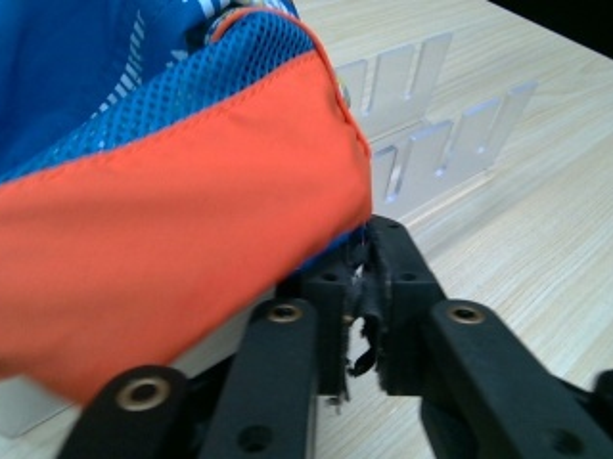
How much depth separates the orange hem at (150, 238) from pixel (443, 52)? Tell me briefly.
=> Approximately 0.20 metres.
